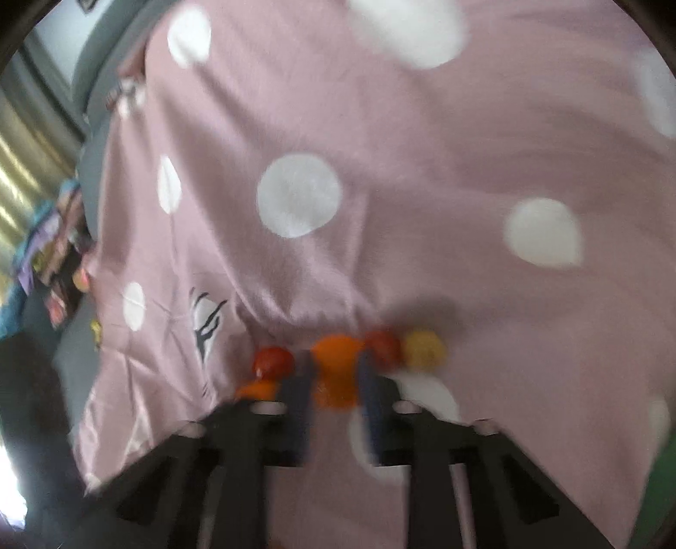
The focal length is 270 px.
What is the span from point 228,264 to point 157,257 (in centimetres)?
17.3

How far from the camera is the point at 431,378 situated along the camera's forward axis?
0.491 feet

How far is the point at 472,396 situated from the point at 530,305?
65 mm

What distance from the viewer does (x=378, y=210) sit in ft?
0.597

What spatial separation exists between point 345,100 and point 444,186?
0.311 feet

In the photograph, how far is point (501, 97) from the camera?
11.3 centimetres

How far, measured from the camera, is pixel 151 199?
10.79 inches

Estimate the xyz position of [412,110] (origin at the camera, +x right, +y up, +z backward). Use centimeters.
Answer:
(4.9, 10.8, -14.6)

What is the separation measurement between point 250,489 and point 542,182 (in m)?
0.229

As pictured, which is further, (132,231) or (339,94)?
(132,231)

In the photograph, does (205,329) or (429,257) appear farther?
(205,329)

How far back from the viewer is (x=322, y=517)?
0.378ft

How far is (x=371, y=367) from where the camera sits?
10.2 cm

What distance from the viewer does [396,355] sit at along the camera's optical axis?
15.0 cm

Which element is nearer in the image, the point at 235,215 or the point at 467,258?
the point at 467,258

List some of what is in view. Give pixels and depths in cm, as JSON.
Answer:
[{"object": "yellow fruit", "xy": [424, 349], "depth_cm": 14.5}]

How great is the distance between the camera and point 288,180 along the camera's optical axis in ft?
0.644

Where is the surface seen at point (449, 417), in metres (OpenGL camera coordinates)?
(0.066, -0.083, -0.131)
